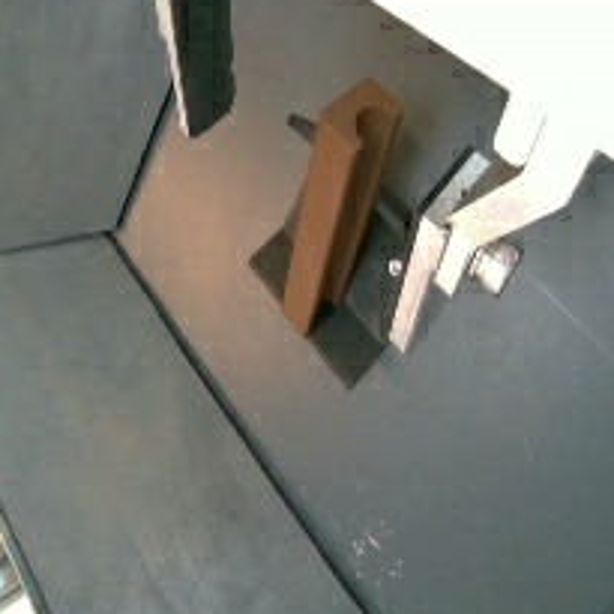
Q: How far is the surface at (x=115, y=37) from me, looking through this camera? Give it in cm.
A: The camera is 43.3cm from the surface at (x=115, y=37).
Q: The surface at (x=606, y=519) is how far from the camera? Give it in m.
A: Roughly 0.330m from the viewpoint.
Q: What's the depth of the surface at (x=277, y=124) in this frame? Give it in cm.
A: About 41.8cm.
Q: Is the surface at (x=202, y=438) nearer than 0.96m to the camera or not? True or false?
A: true
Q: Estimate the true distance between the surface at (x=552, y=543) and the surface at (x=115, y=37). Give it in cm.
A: Estimated: 49.1cm.
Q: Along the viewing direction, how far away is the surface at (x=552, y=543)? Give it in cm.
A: Depth: 34.6cm.
